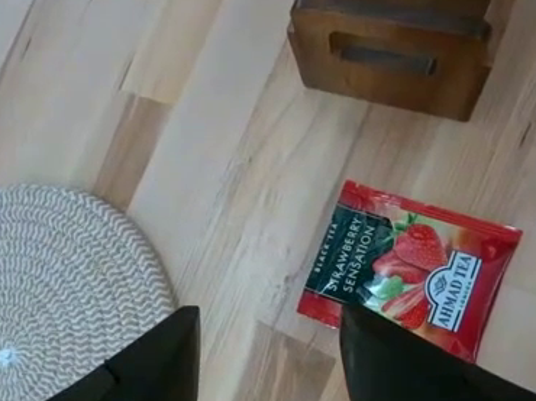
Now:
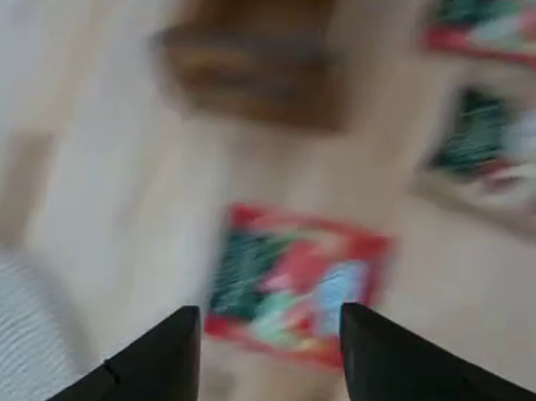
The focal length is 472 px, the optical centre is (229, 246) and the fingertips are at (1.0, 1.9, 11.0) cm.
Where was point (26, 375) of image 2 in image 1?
[122, 330]
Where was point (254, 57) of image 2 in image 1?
[390, 23]
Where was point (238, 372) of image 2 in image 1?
[334, 357]
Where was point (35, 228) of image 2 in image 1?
[141, 189]
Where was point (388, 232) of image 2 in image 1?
[515, 226]
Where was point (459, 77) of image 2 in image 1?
out of view
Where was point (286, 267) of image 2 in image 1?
[395, 253]
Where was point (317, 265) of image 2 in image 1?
[431, 254]
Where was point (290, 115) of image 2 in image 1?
[419, 94]
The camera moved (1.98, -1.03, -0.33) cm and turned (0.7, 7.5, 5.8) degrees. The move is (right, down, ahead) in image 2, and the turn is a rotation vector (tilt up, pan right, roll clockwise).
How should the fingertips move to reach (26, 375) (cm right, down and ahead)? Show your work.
In image 1: (122, 330)
Lens distortion: small
Corrected for the turn = (122, 330) rotated by (-0.7, -7.5, -5.8) degrees = (64, 353)
Parallax in x = 64 - 26 = 38 px
Pixels from centre = 64 - 229 = -165 px
Depth = (focal length * move right - pixels from centre * move ahead) / parallax = (472 * 1.98 - (-165) * (-0.33)) / 38 = (934.56 - 54.45) / 38 = 880.11 / 38 = 23.2 cm
Right of the camera = (x - centre x) * depth / focal length = (26 - 229) * 23.2 / 472 = -10.0 cm
Down from the camera = (y - centre y) * depth / focal length = (375 - 246) * 23.2 / 472 = 6.3 cm
From the fingertips = (right, down, depth) - fingertips = (-10.0, 6.3, 23.2) - (1.0, 1.9, 11.0) = (-11.0, 4.4, 12.2) cm
Would closing now pinch that exact spot? no
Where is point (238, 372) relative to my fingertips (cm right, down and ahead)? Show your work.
In image 1: (334, 357)
Lens distortion: small
Corrected for the turn = (334, 357) rotated by (-0.7, -7.5, -5.8) degrees = (282, 353)
Parallax in x = 282 - 238 = 44 px
Pixels from centre = 282 - 229 = 53 px
Depth = (focal length * move right - pixels from centre * move ahead) / parallax = (472 * 1.98 - 53 * (-0.33)) / 44 = (934.56 - (-17.49)) / 44 = 952.05 / 44 = 21.6 cm
Right of the camera = (x - centre x) * depth / focal length = (238 - 229) * 21.6 / 472 = 0.4 cm
Down from the camera = (y - centre y) * depth / focal length = (372 - 246) * 21.6 / 472 = 5.8 cm
From the fingertips = (right, down, depth) - fingertips = (0.4, 5.8, 21.6) - (1.0, 1.9, 11.0) = (-0.6, 3.9, 10.6) cm
Would closing now pinch that exact spot? no
